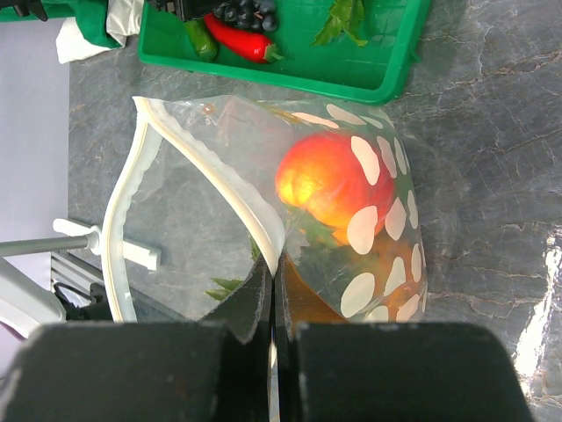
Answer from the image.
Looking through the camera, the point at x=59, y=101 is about 76cm away.
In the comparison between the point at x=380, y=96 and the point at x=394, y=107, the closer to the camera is the point at x=380, y=96.
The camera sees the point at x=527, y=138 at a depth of 28cm.
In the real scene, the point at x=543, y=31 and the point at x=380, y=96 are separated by 13cm, point to point.
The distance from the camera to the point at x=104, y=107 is 65cm.
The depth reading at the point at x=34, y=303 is 47cm.
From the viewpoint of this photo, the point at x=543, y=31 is 27cm away.
